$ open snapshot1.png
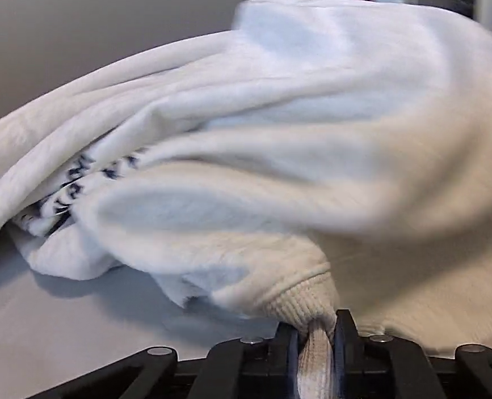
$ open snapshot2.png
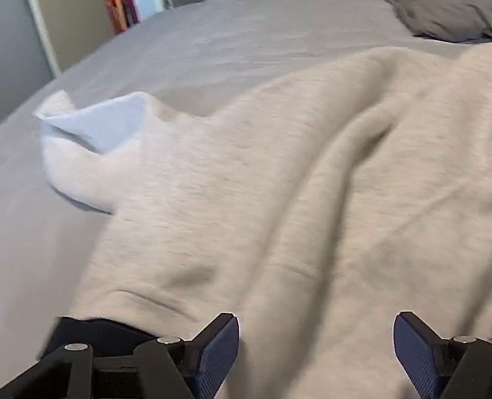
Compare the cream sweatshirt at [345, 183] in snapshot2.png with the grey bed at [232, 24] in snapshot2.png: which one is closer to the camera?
cream sweatshirt
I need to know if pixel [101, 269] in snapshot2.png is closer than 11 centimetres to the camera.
no
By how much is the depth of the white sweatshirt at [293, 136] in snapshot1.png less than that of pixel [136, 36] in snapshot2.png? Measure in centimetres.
104.8
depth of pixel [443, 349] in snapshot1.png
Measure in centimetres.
13.3
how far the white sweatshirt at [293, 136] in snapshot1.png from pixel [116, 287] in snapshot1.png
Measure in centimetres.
10.6
